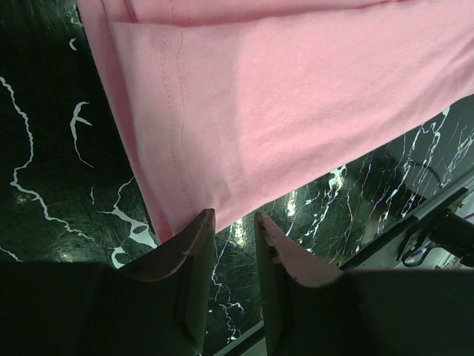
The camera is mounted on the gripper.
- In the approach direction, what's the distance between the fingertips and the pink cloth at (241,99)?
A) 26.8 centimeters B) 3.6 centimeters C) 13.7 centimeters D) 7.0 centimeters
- B
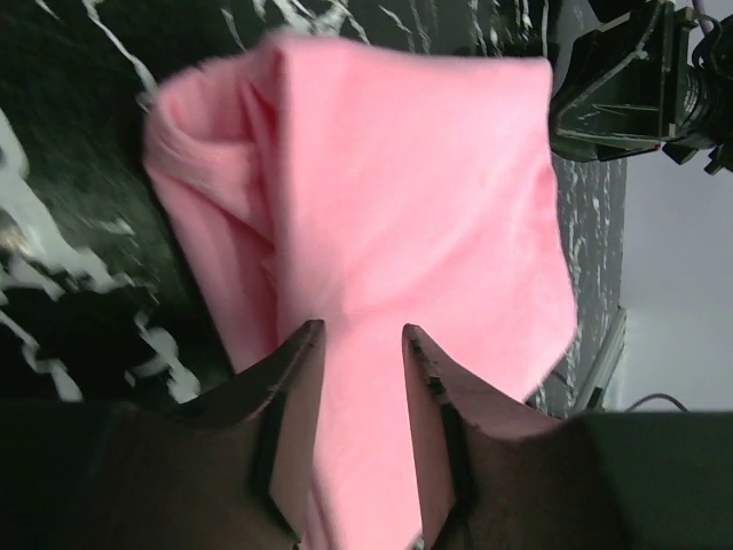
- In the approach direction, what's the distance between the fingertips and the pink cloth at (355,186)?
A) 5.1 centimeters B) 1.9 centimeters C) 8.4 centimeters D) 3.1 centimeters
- A
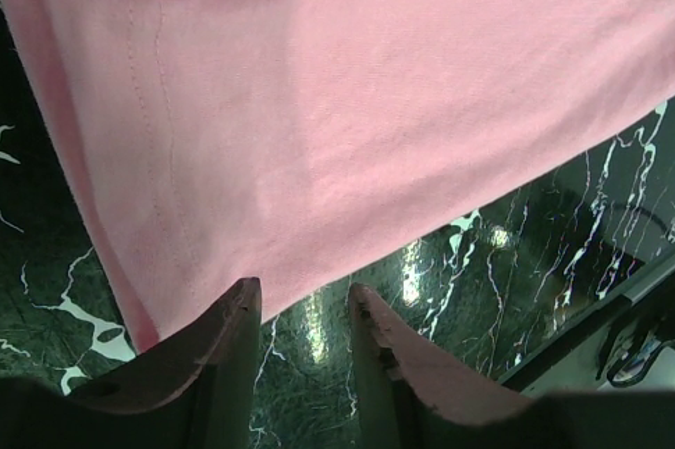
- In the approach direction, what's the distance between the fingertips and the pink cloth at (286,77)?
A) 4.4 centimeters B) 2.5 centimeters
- A
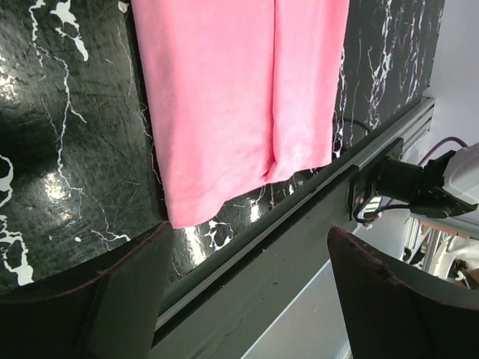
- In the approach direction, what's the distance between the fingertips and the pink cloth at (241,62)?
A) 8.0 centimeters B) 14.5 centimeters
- B
